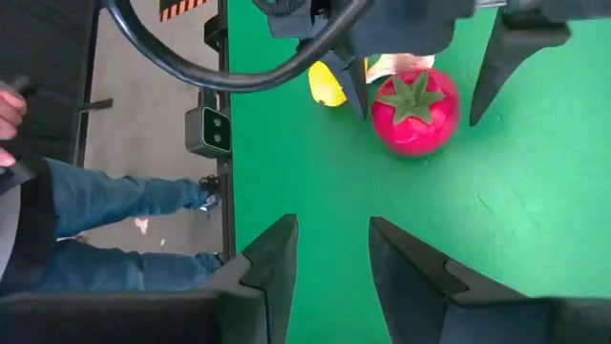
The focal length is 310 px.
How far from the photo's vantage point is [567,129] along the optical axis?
233 millimetres

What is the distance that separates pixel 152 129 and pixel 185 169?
34.5 cm

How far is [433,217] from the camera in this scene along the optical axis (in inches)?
10.17

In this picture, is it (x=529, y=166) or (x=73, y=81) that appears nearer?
(x=529, y=166)

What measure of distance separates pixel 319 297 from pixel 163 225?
1.374 meters

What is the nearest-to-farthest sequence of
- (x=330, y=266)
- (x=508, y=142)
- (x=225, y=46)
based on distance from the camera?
(x=508, y=142), (x=330, y=266), (x=225, y=46)

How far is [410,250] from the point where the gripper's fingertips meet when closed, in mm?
34

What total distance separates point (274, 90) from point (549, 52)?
0.820 feet

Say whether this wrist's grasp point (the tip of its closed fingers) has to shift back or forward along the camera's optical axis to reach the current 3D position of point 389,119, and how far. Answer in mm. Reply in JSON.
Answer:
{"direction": "forward", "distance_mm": 119}

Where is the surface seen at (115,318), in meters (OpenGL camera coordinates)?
(-0.022, -0.016, -0.035)

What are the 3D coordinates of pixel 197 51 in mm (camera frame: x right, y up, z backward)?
(-564, 634, -1584)

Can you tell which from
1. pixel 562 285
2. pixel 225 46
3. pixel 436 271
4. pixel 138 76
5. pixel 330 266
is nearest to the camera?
pixel 436 271

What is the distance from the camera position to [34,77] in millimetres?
1693

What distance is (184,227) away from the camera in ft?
4.635

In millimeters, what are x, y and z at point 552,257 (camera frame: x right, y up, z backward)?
(178, -60, -223)

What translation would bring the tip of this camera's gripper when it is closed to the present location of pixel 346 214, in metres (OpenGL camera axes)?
(0.026, -0.018, -0.178)

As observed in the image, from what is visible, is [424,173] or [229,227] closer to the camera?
[424,173]

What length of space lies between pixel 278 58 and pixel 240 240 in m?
0.204

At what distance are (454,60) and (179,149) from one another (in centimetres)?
144.3

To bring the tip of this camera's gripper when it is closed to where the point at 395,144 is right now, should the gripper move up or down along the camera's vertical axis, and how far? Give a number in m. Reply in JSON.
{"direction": "up", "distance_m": 0.041}

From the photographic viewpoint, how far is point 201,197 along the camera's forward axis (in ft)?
4.285

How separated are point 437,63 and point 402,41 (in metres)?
0.168

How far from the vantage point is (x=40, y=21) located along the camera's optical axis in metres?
1.743

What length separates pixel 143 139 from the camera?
162.0cm

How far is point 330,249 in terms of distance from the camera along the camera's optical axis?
0.942 ft

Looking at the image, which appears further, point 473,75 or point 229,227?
point 229,227

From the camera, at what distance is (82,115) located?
187.2 centimetres
